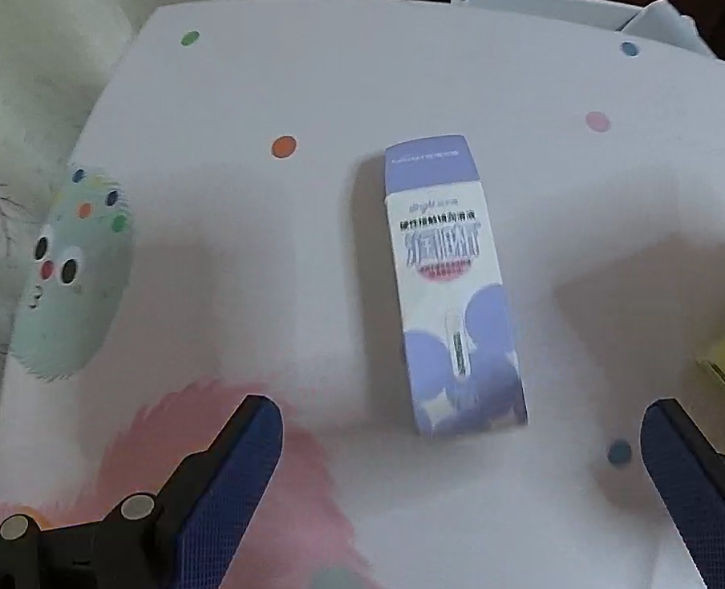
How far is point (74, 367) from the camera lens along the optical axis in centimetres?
25.7

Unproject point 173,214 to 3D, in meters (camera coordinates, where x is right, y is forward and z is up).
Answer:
(-0.113, 0.274, 0.045)

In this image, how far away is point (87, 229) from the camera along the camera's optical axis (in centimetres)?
28.3

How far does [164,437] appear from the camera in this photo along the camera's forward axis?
0.782ft

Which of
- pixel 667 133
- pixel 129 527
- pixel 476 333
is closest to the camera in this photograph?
pixel 129 527

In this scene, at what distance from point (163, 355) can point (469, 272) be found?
0.562 feet

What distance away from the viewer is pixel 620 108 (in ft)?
0.81

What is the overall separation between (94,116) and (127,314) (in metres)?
0.16

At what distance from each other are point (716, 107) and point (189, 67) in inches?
14.18

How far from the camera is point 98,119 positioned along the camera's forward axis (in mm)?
310

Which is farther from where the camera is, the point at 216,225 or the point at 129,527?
the point at 216,225

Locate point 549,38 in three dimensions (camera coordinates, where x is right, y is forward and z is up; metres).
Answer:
(0.116, 0.270, 0.167)

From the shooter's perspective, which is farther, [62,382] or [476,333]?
[62,382]

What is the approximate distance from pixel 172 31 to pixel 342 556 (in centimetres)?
36.9

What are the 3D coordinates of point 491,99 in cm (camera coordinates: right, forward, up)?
(7.2, 26.2, 11.3)

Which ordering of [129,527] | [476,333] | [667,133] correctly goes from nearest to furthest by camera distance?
[129,527]
[476,333]
[667,133]

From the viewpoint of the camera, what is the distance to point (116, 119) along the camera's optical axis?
30.6cm

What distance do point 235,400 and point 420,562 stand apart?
0.12 metres

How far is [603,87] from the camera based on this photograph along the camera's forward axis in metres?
0.25

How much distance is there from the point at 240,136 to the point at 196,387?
0.15 metres

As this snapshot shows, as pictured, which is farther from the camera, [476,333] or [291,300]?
[291,300]

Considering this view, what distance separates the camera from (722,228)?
21.8cm

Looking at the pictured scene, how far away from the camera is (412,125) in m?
0.26
